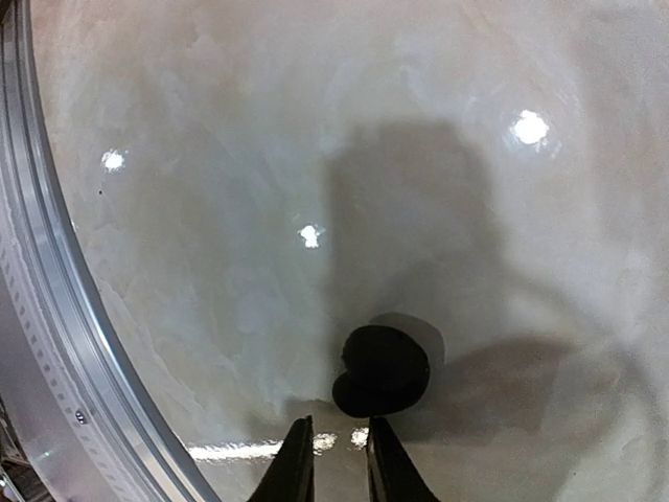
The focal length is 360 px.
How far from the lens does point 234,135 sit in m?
0.092

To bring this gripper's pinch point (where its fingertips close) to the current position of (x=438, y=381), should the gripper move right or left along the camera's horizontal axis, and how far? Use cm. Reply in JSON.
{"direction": "right", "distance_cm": 2.5}

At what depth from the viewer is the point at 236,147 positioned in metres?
0.092

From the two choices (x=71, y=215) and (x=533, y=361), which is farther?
(x=71, y=215)

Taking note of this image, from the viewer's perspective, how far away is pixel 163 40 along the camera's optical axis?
9.5 cm

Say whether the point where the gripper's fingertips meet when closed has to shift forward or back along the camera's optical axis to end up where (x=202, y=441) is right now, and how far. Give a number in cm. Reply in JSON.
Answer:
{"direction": "forward", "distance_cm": 3.4}

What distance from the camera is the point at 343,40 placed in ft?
0.250

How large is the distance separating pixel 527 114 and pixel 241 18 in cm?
7.9

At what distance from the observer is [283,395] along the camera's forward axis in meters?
0.104

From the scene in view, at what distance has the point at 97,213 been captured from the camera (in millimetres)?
122

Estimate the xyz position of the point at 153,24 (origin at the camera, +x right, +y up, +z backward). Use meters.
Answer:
(-0.064, 0.078, -0.096)

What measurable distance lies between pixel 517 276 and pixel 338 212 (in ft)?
0.147

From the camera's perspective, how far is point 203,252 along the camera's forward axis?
0.104 metres

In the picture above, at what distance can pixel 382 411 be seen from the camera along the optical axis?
0.085 m

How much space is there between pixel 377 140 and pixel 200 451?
14.0cm

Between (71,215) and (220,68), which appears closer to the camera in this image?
(220,68)

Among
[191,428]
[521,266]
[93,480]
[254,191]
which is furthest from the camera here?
[93,480]

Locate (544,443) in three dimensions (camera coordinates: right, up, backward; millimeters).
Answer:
(58, -54, -77)

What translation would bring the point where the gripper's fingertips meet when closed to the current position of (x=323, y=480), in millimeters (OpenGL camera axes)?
(-6, -28, -14)

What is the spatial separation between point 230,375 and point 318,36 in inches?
4.14

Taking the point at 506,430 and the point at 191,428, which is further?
the point at 191,428

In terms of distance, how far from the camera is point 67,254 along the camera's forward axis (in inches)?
5.49

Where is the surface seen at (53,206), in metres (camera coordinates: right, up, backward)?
(-0.140, 0.021, -0.138)

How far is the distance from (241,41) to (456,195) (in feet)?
0.231

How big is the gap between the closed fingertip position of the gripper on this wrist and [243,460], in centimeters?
5.5

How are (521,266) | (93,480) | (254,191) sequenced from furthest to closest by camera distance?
(93,480) > (254,191) > (521,266)

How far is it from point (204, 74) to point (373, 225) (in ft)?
0.218
